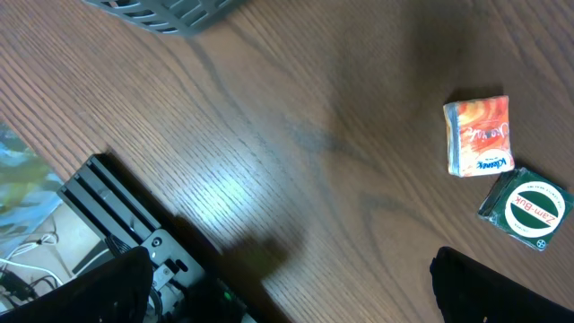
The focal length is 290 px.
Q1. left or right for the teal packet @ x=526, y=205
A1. right

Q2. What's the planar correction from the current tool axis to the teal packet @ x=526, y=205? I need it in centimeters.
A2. right 23.4, then down 9.0

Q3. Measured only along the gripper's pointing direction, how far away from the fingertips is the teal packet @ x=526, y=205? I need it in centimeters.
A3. 16.5

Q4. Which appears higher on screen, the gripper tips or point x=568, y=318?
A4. the gripper tips

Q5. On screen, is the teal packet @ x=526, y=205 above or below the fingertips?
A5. above

